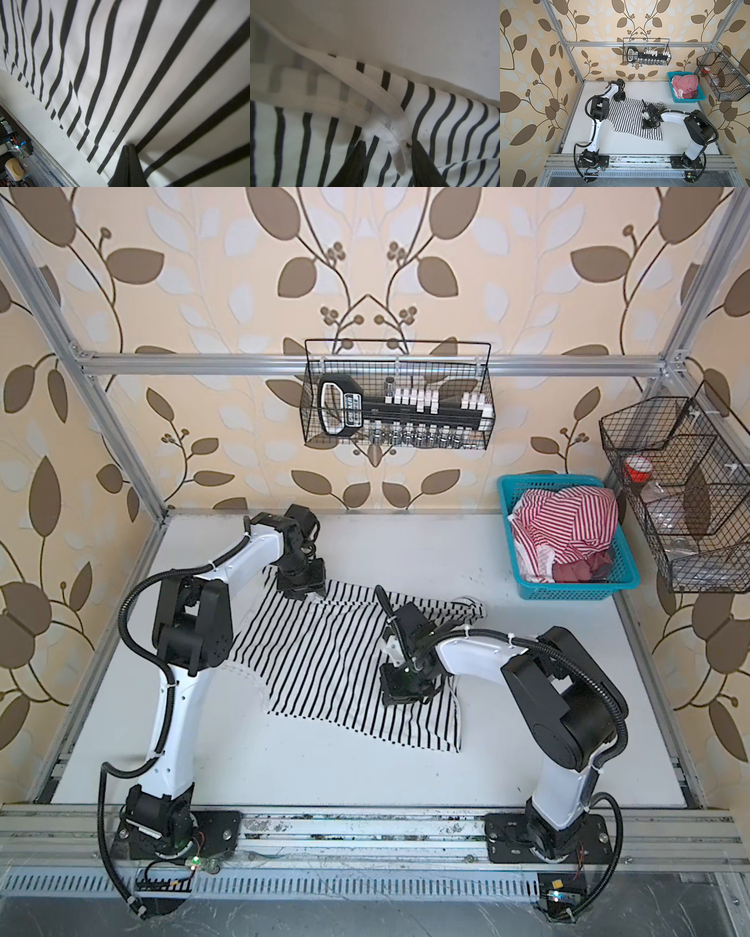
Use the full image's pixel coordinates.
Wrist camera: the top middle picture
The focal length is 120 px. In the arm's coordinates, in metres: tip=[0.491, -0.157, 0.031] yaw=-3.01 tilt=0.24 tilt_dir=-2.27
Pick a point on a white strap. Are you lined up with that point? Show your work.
White strap: pixel (396, 151)
Where the gripper would land: (388, 149)
Offset right in the image: about 0.006 m
Offset up in the image: about 0.000 m
Image right, in the arm's axes = (cos(yaw), sin(yaw)) = (cos(-3.01), sin(-3.01)) = (-0.991, -0.131)
Image up, in the arm's axes = (-sin(yaw), cos(yaw)) = (0.131, -0.991)
Move = offset right * image right + offset up * image up = 0.006 * (-0.991, -0.131) + 0.000 * (0.131, -0.991) = (-0.006, -0.001) m
New position = tip + move = (0.491, -0.157) + (-0.006, -0.001) = (0.485, -0.158) m
Distance to move = sqrt((-0.006)^2 + (-0.001)^2) = 0.006 m
Lined up (within 0.02 m)? 0.006 < 0.02, so yes
